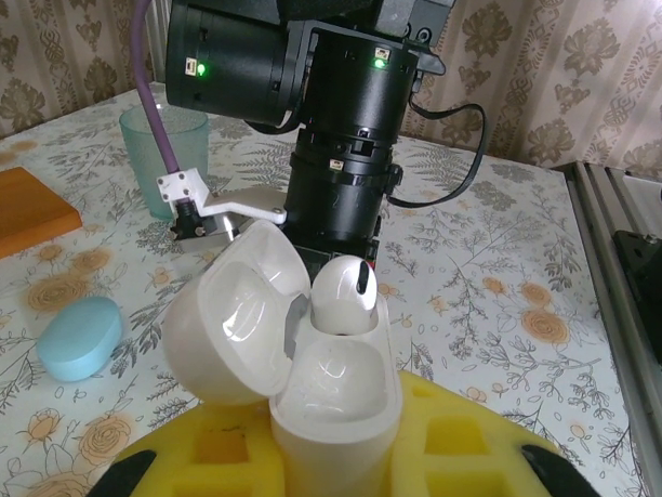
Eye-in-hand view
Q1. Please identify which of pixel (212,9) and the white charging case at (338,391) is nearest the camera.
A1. the white charging case at (338,391)

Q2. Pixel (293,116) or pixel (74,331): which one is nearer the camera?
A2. pixel (293,116)

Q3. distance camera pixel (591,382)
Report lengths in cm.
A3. about 31.5 cm

